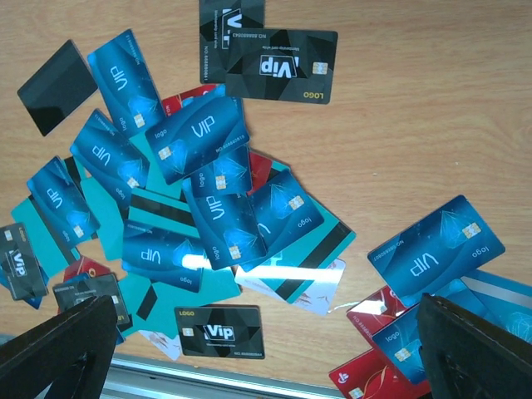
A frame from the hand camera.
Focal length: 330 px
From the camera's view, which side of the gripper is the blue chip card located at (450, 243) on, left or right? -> right
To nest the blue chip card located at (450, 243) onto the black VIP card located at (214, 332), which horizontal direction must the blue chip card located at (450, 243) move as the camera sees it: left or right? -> left
